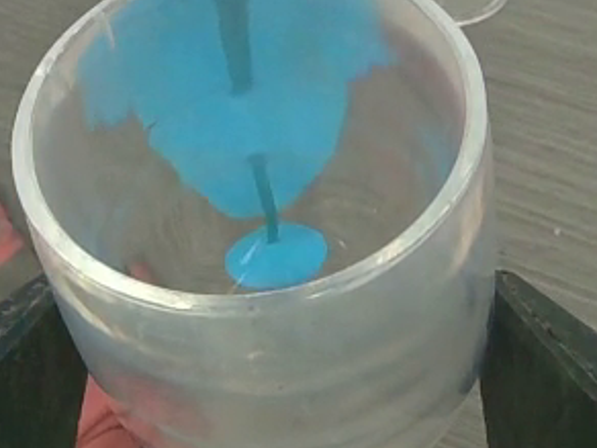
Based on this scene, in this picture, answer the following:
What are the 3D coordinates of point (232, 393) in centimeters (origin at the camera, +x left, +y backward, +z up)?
(0.9, -10.7, -2.3)

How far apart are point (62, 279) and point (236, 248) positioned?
0.220 feet

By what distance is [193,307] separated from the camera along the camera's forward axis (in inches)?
3.85

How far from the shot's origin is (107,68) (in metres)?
0.126

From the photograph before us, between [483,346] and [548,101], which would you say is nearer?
[483,346]

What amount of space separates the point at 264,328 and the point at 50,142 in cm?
4.4

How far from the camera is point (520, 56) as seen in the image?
0.375m

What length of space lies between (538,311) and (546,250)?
208mm

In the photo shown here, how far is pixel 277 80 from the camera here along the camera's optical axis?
5.57 inches

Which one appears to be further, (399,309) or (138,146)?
(138,146)

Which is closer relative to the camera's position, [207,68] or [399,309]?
[399,309]

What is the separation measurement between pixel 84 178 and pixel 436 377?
63 mm

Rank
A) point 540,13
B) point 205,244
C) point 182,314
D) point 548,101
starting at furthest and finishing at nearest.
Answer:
point 540,13 → point 548,101 → point 205,244 → point 182,314

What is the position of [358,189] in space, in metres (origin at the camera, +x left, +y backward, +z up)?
(-0.012, -0.156, 0.007)

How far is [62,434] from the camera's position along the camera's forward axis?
0.131m

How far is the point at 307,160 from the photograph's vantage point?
6.13 inches

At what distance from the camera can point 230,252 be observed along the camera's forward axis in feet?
0.558

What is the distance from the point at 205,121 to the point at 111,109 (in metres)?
0.021

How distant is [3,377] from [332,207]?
0.079 metres

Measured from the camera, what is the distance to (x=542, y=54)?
0.376 meters

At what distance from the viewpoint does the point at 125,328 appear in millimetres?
103

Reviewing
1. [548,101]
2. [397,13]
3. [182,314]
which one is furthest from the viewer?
[548,101]

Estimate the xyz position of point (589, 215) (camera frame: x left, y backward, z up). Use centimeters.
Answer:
(-11.9, -32.8, 0.3)
